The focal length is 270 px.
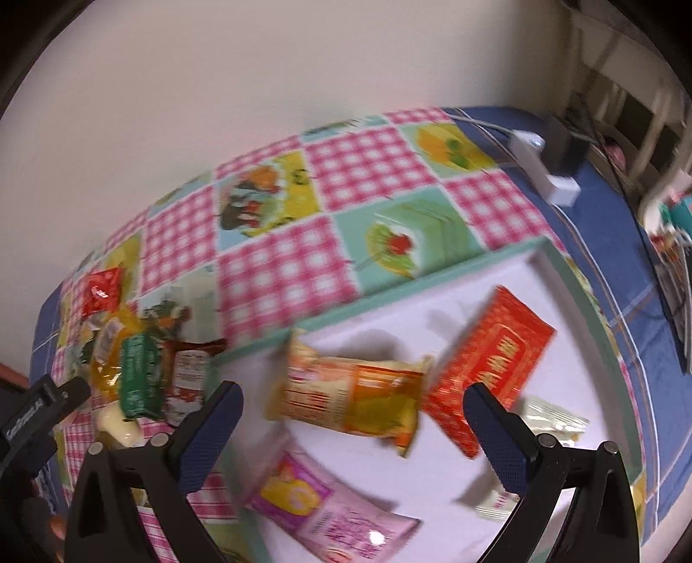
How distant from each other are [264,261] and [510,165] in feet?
1.049

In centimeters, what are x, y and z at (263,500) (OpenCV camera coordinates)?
(-5.3, 11.9, 12.3)

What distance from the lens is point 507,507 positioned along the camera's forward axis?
112 millimetres

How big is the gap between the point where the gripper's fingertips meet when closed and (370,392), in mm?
19

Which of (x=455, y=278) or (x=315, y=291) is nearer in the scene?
(x=455, y=278)

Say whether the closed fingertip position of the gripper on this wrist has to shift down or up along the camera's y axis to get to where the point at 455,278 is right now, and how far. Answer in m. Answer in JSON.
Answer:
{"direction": "up", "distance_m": 0.056}

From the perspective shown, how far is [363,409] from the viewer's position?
0.141 m

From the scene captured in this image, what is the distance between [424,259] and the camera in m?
0.221

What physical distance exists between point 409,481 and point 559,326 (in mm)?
172

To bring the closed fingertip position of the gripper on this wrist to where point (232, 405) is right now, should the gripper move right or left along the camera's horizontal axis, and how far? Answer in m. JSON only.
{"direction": "left", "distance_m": 0.047}

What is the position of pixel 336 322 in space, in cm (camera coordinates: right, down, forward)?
(-1.0, 1.3, 18.7)

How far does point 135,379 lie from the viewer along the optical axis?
0.524 feet

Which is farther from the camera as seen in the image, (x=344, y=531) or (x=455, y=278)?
(x=455, y=278)

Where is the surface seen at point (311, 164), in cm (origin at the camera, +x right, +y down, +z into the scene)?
(-4.7, -16.8, 28.6)

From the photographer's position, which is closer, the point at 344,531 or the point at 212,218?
the point at 344,531

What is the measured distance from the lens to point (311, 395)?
0.146 metres

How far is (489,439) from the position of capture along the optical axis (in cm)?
7.6

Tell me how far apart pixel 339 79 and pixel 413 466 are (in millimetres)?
429

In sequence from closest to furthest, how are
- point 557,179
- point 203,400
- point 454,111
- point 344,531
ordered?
point 344,531 < point 203,400 < point 557,179 < point 454,111

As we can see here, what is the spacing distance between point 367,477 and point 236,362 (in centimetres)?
12.6

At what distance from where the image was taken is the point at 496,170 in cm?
25.8

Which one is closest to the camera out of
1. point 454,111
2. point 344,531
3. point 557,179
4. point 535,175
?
point 344,531

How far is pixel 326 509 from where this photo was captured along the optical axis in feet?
0.391

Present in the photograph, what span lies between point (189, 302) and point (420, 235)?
0.238 meters

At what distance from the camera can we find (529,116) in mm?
325

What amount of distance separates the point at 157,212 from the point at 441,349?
408 mm

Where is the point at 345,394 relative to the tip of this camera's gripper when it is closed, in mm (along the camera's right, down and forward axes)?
(-4, 14, 15)
